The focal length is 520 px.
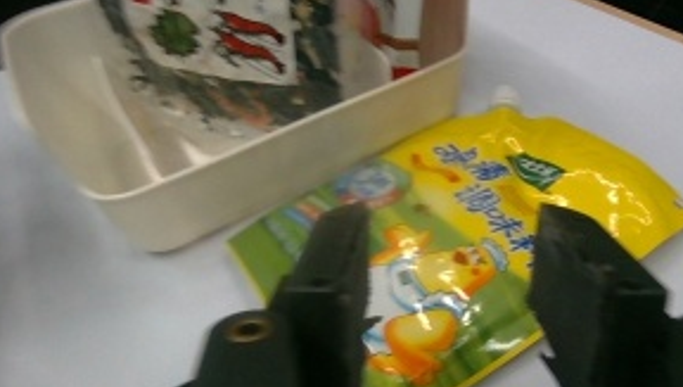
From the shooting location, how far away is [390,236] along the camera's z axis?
24.0cm

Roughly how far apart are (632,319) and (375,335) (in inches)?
5.74

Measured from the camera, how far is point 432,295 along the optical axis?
0.213 m

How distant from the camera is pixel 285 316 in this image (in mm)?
74

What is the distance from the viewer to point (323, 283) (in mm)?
76

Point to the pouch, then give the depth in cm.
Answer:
[456, 259], 22.4 cm

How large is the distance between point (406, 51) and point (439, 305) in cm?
13.8

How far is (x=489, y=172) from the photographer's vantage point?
267 mm

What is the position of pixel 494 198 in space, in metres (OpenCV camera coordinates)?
(0.077, 0.002, 0.250)

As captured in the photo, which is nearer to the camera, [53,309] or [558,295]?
[558,295]

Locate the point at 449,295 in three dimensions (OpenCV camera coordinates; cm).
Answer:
(4.6, 4.3, 21.2)

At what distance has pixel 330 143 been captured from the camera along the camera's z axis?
28.4 centimetres

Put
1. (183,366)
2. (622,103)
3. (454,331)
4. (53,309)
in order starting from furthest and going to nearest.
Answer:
(622,103) > (53,309) > (183,366) > (454,331)

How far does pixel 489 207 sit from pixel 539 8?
27.1cm

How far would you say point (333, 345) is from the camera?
2.97 inches

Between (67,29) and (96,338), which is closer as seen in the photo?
(96,338)

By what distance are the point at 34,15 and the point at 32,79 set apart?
0.046 meters

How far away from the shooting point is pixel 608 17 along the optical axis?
40.8 centimetres
